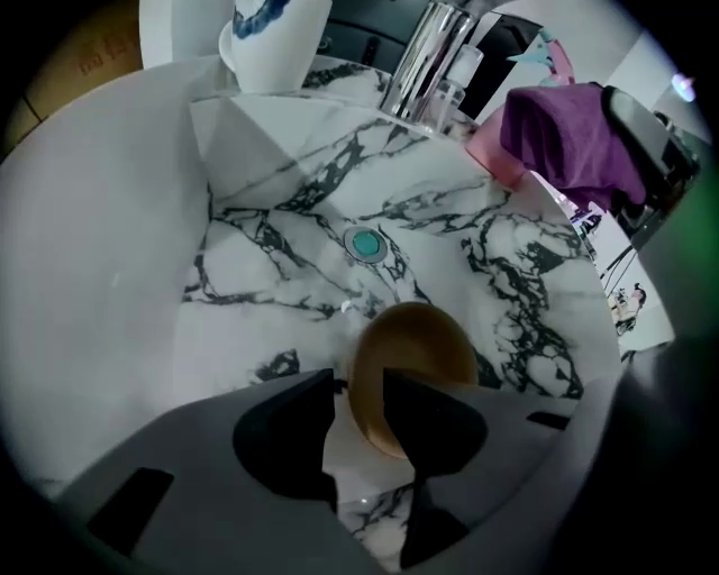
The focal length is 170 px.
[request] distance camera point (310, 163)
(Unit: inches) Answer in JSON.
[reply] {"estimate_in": 5.6}
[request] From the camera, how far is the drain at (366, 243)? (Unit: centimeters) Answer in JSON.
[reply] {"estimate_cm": 21.0}
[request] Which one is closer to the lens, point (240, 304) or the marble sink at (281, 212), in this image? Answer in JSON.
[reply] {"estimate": "point (240, 304)"}
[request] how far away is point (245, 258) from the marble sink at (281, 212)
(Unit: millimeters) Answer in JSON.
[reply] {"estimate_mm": 76}
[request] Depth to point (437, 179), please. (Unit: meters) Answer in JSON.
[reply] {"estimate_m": 0.166}
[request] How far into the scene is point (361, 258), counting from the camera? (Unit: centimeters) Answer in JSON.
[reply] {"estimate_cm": 19.7}
